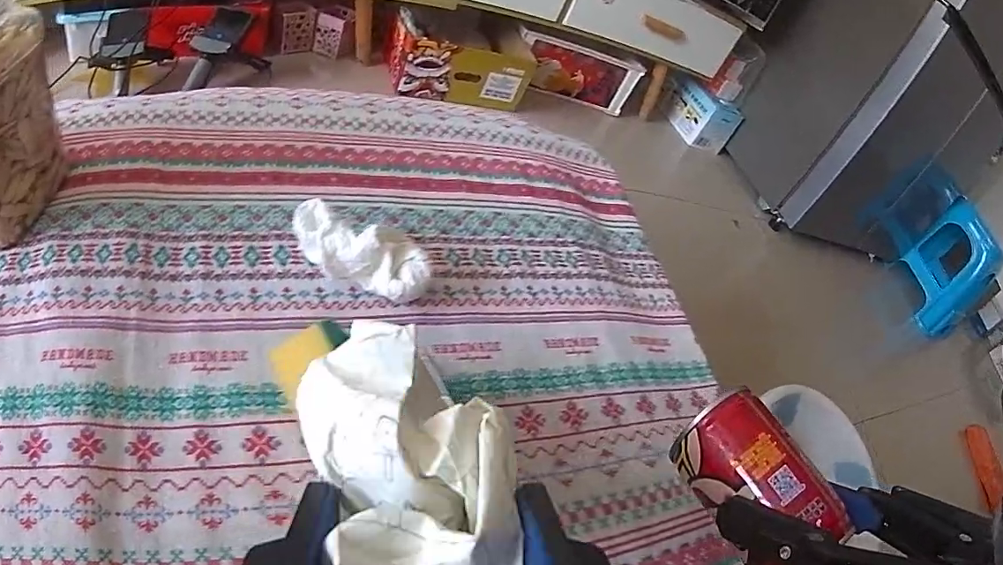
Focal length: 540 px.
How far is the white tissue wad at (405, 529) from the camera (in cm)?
10.6
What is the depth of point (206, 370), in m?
0.251
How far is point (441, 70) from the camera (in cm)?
94.2
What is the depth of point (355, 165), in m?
0.353
